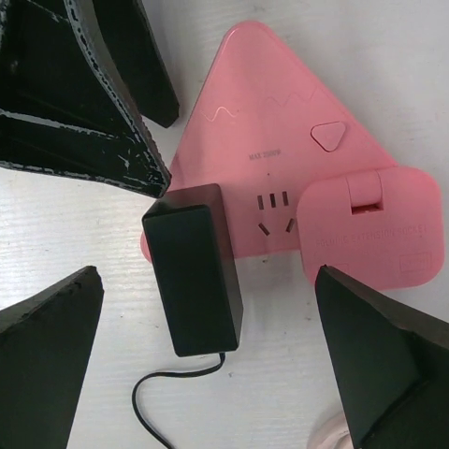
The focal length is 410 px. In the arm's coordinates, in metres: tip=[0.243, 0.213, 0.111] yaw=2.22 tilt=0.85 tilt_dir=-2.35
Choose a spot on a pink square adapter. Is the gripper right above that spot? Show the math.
Pink square adapter: pixel (324, 198)
Where the gripper would land: (220, 266)
Offset right in the picture ≈ 0.046 m
Offset up in the picture ≈ 0.031 m
Picture right, in the arm's axes = (cos(yaw), sin(yaw)) = (cos(2.22), sin(2.22)) = (-0.605, 0.797)
Picture up, in the arm's axes = (-sin(yaw), cos(yaw)) = (-0.797, -0.605)
Move = offset right × picture right + offset up × picture up = 0.046 × (-0.605, 0.797) + 0.031 × (-0.797, -0.605) = (-0.053, 0.018) m
Target = tip + move = (0.243, 0.213) + (-0.053, 0.018) = (0.190, 0.231) m
Distance to move = √((-0.053)² + 0.018²) = 0.056 m
Lined up (within 0.02 m)? 0.056 ≥ 0.02, so no
